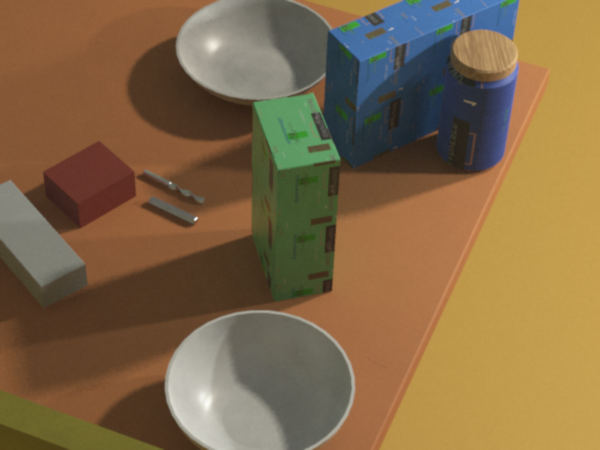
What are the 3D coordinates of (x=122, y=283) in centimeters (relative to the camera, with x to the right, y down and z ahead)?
(-17.7, 5.8, 156.3)

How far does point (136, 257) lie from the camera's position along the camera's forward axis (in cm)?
158.8

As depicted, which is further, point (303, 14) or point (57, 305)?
point (303, 14)

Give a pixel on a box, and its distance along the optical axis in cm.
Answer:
(294, 196), 144.9 cm

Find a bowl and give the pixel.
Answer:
(259, 383)

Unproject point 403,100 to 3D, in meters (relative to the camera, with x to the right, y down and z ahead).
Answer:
(0.110, -0.131, 1.658)

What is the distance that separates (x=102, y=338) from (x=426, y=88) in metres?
0.44

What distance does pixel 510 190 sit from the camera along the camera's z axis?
268.5 cm

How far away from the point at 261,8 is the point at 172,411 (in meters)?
0.60

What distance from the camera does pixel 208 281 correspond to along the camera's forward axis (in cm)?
156.8

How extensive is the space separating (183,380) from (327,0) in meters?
1.70

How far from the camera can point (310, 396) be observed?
4.792 feet

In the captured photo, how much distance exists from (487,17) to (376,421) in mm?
463

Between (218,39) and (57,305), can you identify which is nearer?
(57,305)

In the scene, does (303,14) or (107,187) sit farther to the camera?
(303,14)

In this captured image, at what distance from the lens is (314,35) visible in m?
1.79

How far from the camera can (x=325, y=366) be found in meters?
1.46

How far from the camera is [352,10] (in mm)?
3010

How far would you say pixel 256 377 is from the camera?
147.9 cm
